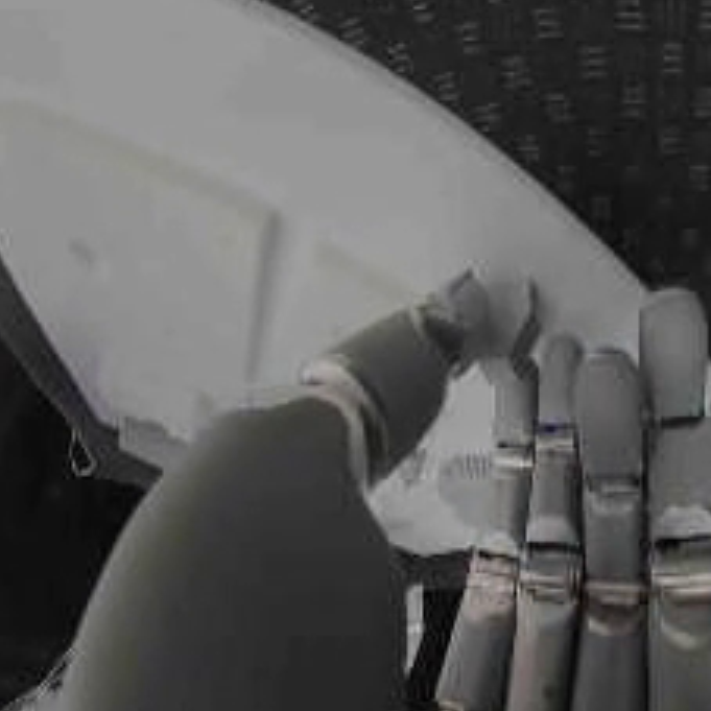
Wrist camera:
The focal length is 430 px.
(1) how far away is the point at (133, 83) from the camera in this shot
Give it in cm. Just the number.
Solution: 11.1
(2) depth from camera for the point at (364, 101)
Give it in cm. Just the number.
Solution: 10.2
(3) Is distance camera to the point at (283, 98) smaller than 6 cm?
Solution: No
(4) How much distance separates the camera from the point at (440, 480)? Give it in cm. Just the number.
Solution: 23.5
